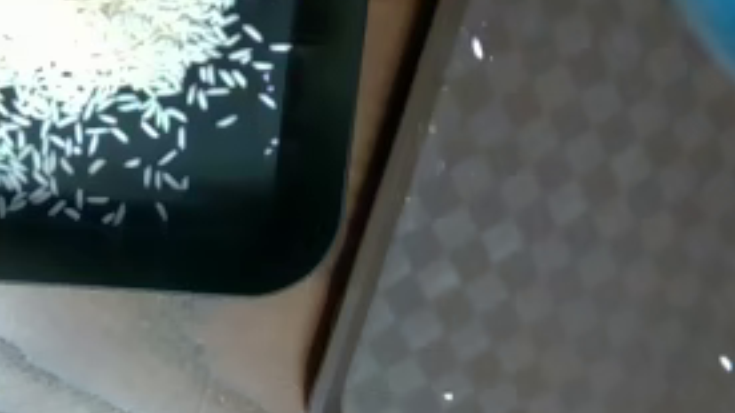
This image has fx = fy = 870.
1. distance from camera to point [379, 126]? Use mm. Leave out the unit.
284
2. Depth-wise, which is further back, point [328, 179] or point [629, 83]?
point [629, 83]
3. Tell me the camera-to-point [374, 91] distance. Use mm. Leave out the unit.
281
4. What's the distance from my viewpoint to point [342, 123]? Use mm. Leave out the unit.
253
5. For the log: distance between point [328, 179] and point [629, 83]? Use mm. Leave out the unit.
113
